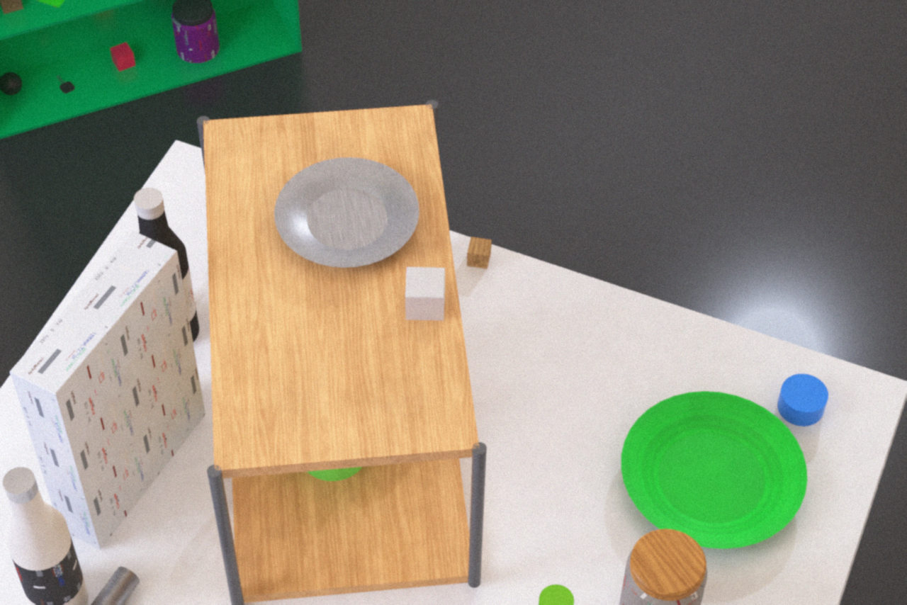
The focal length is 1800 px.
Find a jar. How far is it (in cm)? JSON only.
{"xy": [665, 570], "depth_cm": 174.1}
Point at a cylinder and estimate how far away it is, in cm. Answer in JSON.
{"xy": [802, 399], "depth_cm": 198.2}
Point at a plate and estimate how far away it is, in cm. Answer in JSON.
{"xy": [714, 469], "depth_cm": 195.4}
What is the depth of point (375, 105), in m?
3.339
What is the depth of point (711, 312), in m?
3.051
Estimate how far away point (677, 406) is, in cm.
198.5
